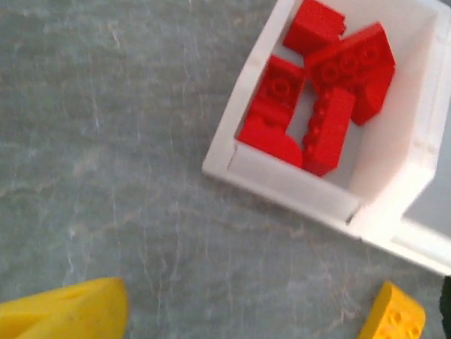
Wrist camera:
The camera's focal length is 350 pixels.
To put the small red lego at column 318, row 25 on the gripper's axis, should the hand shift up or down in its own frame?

up

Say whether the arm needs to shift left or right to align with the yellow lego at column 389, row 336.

right

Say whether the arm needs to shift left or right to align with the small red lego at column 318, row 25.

right

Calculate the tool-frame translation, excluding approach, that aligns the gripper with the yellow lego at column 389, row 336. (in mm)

right 75mm / down 136mm

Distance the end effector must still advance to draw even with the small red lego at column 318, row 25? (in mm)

about 230mm

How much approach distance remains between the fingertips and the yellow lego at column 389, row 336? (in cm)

about 9.4cm

